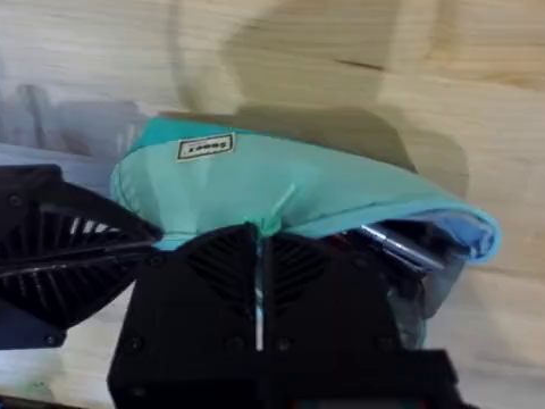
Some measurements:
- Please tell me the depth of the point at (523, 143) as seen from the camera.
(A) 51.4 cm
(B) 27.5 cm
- B
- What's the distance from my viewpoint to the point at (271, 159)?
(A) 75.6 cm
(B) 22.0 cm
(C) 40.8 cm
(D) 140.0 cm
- B
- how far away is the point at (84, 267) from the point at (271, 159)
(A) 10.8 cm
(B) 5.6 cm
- A
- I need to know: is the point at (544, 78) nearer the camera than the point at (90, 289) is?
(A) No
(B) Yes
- A
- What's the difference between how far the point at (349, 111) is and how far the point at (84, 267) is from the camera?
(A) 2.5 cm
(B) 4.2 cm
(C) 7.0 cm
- C
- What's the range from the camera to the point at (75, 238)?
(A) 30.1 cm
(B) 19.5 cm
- B
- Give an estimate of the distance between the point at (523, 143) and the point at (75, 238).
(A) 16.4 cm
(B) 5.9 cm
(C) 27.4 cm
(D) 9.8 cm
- C
